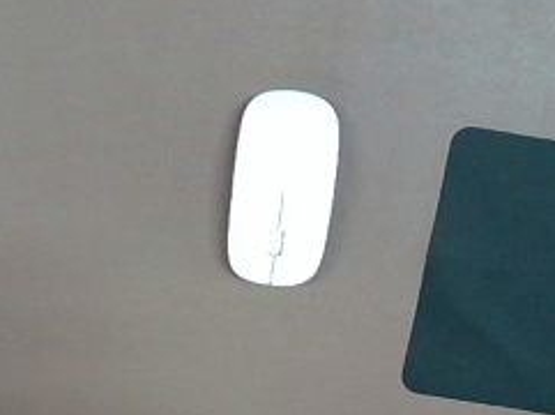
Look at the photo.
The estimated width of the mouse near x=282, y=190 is 6.1 centimetres.
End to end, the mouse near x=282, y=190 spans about 11.3 centimetres.
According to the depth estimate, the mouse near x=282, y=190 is 51.7 centimetres from the camera.
